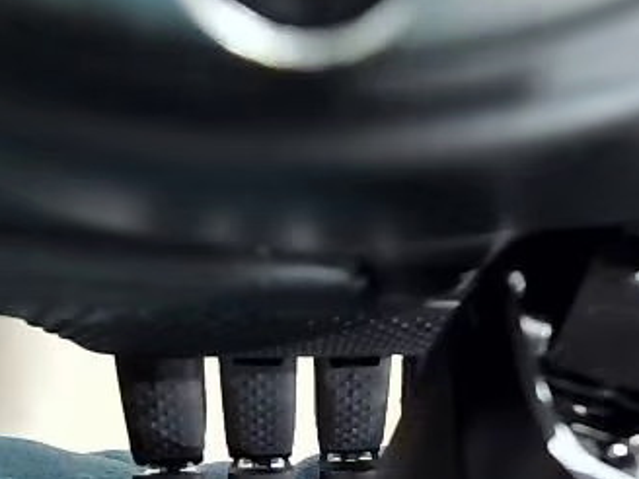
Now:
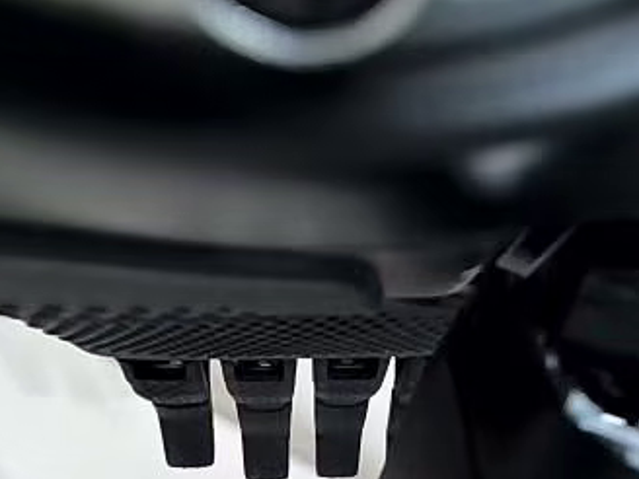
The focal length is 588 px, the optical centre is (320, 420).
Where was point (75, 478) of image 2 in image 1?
hidden
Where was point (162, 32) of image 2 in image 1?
on the gripper
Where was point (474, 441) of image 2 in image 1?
on the gripper
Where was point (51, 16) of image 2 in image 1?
on the gripper
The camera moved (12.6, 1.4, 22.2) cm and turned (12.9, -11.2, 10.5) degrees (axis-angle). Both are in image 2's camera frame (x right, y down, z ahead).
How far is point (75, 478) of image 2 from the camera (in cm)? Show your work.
Same point in image 1: hidden, so can't triangulate
Depth by eye: about 25.8 cm
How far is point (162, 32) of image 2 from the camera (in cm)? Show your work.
Same point in image 1: it moves with the camera, so can't triangulate
Depth by eye: about 4.3 cm
